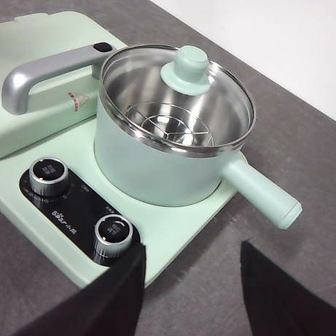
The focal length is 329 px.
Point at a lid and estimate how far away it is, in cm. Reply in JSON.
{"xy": [187, 81], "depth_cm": 30.4}
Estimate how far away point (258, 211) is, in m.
0.454
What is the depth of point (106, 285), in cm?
8.9
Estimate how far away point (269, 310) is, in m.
0.088
